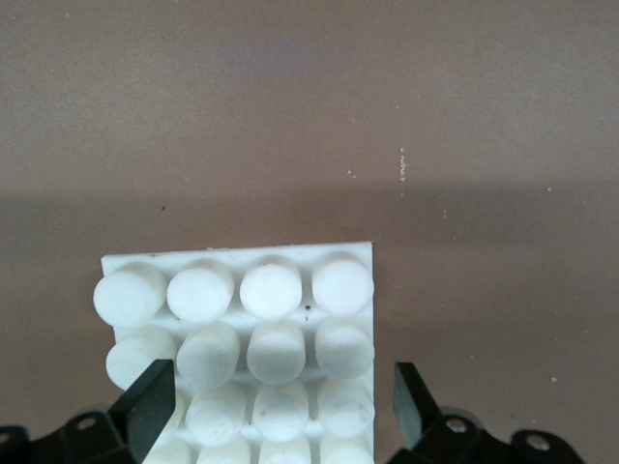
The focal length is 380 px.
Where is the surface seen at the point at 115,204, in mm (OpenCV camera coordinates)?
(-92, -14, 175)

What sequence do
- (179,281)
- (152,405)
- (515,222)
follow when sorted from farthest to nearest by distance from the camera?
(515,222)
(179,281)
(152,405)

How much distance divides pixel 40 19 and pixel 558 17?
8.88 inches

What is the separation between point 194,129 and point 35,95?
7.1 centimetres

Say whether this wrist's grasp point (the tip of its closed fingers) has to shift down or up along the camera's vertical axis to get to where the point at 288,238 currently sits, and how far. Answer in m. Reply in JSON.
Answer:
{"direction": "up", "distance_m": 0.057}

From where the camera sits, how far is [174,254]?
7.03 inches

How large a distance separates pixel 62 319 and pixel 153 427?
9.2cm

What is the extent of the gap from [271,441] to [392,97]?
185 millimetres

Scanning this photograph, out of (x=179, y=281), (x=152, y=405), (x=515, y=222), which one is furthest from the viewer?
(x=515, y=222)

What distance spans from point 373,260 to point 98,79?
0.151 metres

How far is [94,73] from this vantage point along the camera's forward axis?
163 millimetres

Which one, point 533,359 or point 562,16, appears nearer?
point 562,16

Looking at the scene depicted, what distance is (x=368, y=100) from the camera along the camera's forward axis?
0.169 meters

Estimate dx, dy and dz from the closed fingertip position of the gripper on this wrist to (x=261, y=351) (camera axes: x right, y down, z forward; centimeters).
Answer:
(-1.2, -0.5, 0.8)

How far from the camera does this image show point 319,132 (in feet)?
0.563

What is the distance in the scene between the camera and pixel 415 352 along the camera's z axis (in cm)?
19.7

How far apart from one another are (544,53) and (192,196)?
0.571 feet

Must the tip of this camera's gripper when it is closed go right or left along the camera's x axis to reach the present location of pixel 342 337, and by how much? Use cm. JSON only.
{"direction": "right", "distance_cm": 2.5}

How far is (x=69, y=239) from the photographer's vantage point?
0.177m

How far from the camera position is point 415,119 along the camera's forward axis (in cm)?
17.2

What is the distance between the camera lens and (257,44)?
0.163 meters

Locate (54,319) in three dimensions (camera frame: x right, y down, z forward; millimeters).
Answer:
(-129, 43, 185)

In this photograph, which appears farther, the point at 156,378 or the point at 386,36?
the point at 386,36

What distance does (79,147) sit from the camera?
169 mm

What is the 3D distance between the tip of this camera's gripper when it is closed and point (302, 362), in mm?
13

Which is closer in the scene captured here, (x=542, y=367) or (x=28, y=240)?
(x=28, y=240)

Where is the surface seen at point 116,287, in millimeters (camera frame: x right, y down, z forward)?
(-84, 23, 160)
